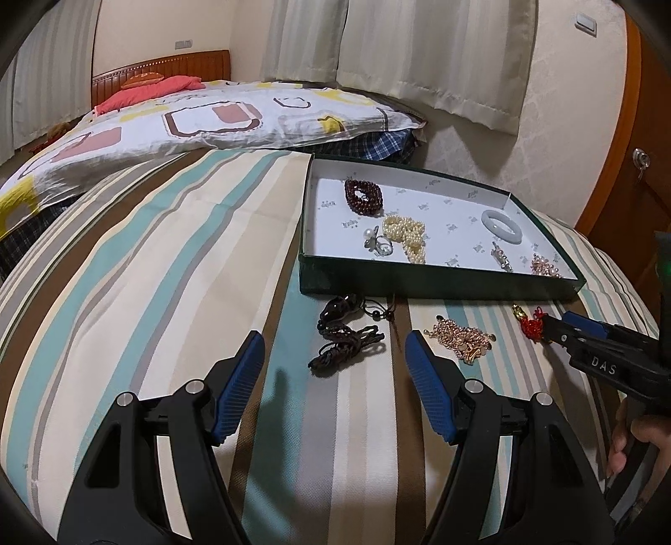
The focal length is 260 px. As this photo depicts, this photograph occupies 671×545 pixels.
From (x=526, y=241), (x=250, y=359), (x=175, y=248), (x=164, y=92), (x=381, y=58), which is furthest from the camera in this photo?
(x=164, y=92)

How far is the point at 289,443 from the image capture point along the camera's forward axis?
0.107 meters

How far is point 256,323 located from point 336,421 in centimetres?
7.8

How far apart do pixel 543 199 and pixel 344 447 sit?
3.219 feet

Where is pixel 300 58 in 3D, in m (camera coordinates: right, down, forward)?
(-0.186, -1.119, 1.011)

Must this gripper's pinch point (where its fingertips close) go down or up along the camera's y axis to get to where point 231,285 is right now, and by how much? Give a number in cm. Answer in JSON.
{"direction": "up", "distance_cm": 2.4}

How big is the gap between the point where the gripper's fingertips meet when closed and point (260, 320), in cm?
5.7

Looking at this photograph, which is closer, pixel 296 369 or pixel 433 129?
pixel 296 369

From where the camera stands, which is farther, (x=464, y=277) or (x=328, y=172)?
(x=328, y=172)

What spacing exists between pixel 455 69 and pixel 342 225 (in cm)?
89.0

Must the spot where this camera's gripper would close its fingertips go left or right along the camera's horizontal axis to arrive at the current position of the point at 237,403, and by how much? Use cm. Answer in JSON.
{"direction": "left", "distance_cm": 3.2}

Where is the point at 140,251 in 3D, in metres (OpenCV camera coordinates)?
(-0.178, -0.017, 0.186)

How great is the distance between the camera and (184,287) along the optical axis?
16.7 centimetres

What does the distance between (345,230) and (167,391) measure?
0.665ft

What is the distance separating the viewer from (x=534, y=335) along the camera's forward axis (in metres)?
0.169

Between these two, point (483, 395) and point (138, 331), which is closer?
point (483, 395)

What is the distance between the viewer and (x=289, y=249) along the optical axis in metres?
0.217

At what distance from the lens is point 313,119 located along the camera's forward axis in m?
0.652

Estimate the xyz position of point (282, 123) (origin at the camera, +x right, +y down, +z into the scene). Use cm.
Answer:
(-14.3, -39.3, 60.1)

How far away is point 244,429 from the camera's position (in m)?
0.108

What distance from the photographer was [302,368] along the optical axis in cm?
14.0

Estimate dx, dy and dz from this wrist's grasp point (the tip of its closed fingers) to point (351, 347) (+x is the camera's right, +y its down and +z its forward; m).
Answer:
(0.009, 0.009, 0.013)

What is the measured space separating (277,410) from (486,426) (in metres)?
0.103

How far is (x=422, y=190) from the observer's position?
0.347 meters

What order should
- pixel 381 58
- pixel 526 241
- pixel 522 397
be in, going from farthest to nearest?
pixel 381 58
pixel 526 241
pixel 522 397

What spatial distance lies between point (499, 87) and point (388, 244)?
0.781m

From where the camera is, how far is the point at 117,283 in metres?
0.156
